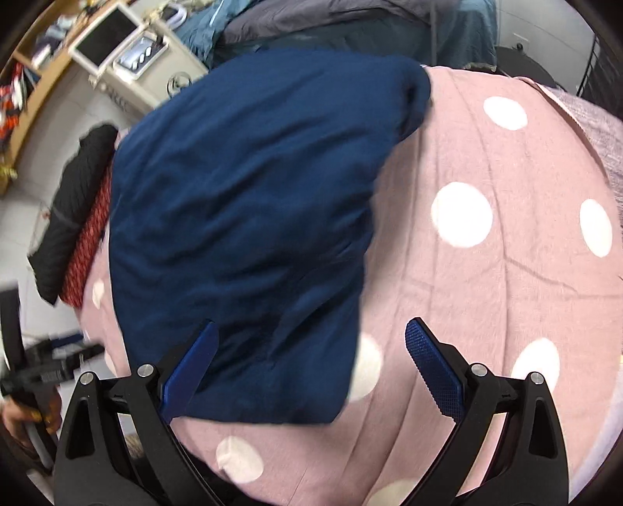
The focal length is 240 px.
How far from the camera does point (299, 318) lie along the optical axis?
0.186m

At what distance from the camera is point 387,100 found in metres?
0.127

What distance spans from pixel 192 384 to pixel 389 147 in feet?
0.530

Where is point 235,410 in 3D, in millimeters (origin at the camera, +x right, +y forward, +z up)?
(-80, 214, -170)

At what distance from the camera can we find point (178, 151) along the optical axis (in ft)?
0.531

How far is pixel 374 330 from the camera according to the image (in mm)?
226

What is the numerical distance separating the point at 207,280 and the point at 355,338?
0.140 m

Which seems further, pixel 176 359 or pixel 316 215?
pixel 316 215

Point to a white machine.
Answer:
(132, 58)

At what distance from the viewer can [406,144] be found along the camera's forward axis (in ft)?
0.879

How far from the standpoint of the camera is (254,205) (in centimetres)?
15.3

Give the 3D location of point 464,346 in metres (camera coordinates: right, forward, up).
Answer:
(0.152, 0.188, -0.090)

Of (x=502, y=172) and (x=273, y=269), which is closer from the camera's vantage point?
(x=273, y=269)

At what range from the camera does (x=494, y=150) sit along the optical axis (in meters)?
0.219

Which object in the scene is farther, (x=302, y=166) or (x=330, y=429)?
(x=330, y=429)

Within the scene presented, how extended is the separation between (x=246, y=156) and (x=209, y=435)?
1.127 ft

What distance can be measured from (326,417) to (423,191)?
260mm

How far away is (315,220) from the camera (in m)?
0.142
